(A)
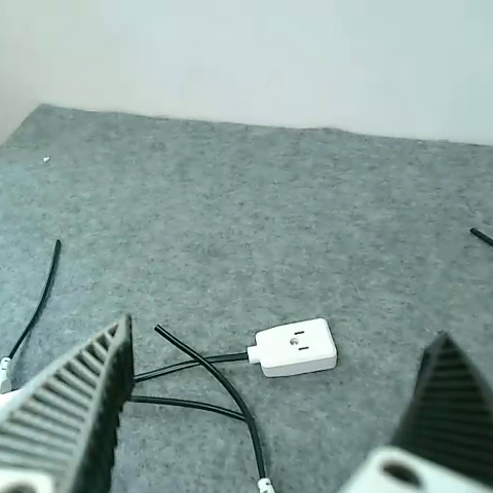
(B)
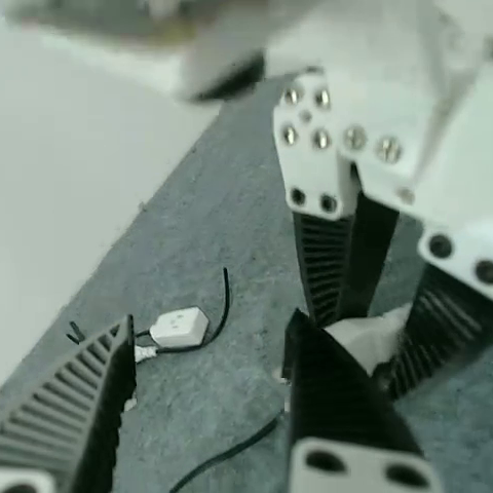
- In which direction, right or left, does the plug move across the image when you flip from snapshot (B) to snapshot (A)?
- Right
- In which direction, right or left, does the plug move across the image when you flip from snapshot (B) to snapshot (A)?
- Right
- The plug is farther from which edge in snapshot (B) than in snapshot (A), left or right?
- Right
